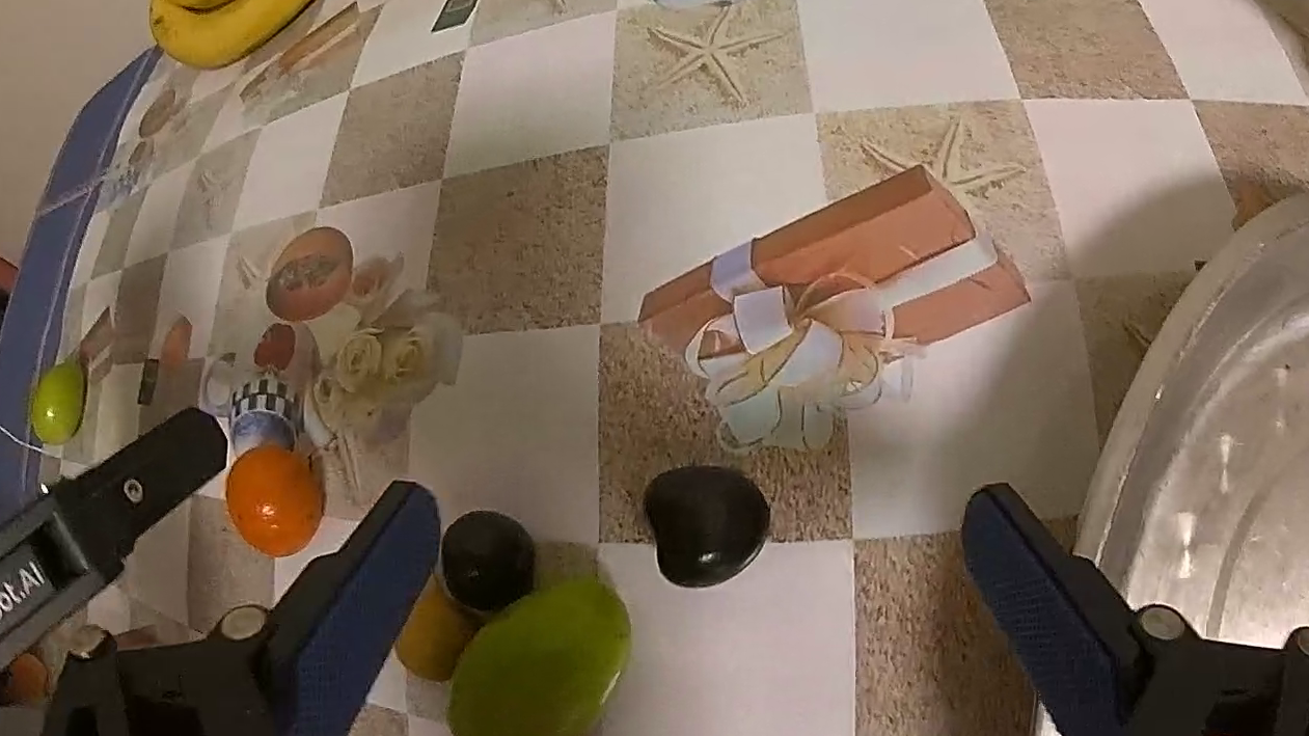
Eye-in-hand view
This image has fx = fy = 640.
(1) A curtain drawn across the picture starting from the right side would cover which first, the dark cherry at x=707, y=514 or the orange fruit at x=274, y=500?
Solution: the dark cherry
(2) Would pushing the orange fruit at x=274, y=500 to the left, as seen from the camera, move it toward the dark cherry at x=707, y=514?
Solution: no
